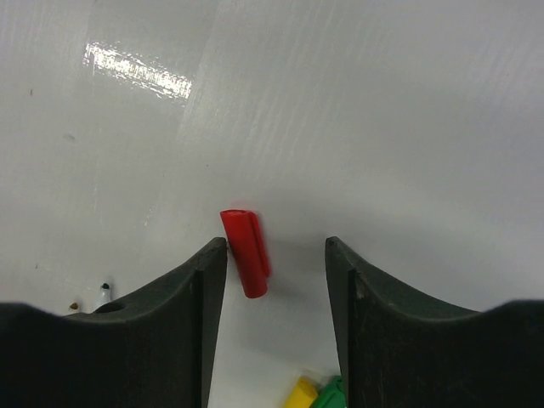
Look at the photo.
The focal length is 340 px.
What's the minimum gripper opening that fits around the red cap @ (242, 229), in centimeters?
approximately 1.4 cm
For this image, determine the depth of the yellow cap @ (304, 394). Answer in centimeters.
approximately 16.4 cm
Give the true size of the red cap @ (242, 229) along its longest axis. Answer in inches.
approximately 1.6 in
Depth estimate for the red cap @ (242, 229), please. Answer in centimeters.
approximately 14.4 cm
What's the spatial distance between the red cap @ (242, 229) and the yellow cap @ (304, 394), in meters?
approximately 0.091 m
